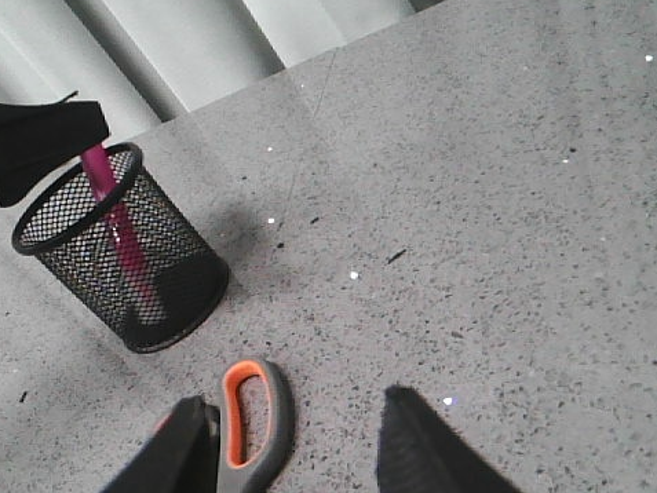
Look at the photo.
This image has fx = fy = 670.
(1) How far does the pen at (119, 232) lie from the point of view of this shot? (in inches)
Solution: From the viewpoint of this photo, the pen at (119, 232) is 14.6 inches away.
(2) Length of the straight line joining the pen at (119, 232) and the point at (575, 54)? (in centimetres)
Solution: The distance separating the pen at (119, 232) and the point at (575, 54) is roughly 28.4 centimetres.
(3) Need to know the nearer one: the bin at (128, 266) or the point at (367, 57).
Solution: The bin at (128, 266) and the point at (367, 57) differ in depth, and the closer of them is the bin at (128, 266).
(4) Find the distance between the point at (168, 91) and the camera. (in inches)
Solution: In this image, the depth of the point at (168, 91) is roughly 27.1 inches.
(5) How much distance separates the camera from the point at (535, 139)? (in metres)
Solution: The point at (535, 139) appears at a camera distance of 0.370 metres.
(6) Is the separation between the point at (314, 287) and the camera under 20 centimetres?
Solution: no
